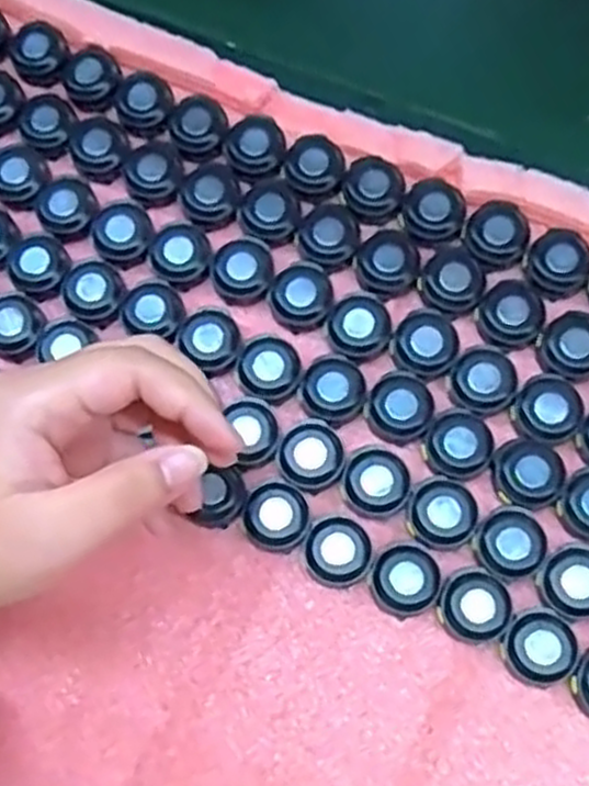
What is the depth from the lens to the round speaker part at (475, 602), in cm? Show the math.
Opposite edges: (474, 570), (474, 643)
Physical size across the view ≈ 3.1 cm
Size in the image = 643 - 570 = 73 px
Focal length ≈ 860 px
Depth = focal length · physical size / size in the image = 860 · 3.1 / 73 = 36.5 cm
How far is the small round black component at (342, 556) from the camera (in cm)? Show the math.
Opposite edges: (337, 516), (337, 586)
Physical size across the view ≈ 3.0 cm
Size in the image = 586 - 516 = 70 px
Depth = focal length · physical size / size in the image = 860 · 3.0 / 70 = 36.9 cm
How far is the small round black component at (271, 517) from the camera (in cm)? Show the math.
Opposite edges: (277, 482), (277, 552)
Physical size across the view ≈ 3.0 cm
Size in the image = 552 - 482 = 70 px
Depth = focal length · physical size / size in the image = 860 · 3.0 / 70 = 36.9 cm
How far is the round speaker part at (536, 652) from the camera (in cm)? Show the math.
Opposite edges: (540, 610), (540, 685)
Physical size across the view ≈ 3.1 cm
Size in the image = 685 - 610 = 75 px
Depth = focal length · physical size / size in the image = 860 · 3.1 / 75 = 35.5 cm
